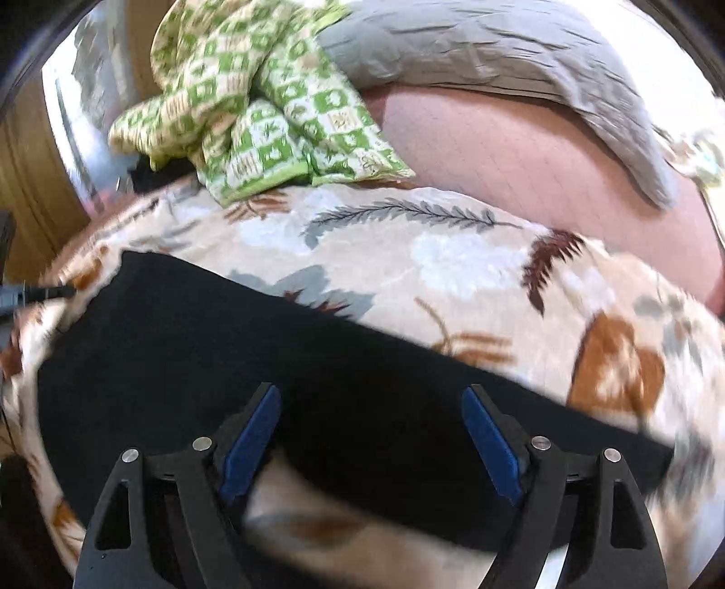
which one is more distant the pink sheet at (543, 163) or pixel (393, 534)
The pink sheet at (543, 163)
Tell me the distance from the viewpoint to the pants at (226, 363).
16.6 cm
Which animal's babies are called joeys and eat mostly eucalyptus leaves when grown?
The koala.
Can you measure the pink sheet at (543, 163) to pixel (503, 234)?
13.3 cm
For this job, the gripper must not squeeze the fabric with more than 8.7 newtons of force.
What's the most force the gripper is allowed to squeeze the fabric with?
It may squeeze with at most 8.7 newtons.
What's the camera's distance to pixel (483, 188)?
33.8 cm
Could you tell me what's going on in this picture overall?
A gripper reaches in from the bottom over a piece of black fabric lying on a cream cloth printed with leaves and flowers. Behind it are a crumpled green-and-cream checked cloth, a grey quilted item and something soft and pink.
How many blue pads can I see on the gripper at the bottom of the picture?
There are two blue pads, one on each side of the gripper.
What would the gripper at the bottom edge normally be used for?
It is used for grasping, picking up and moving objects.
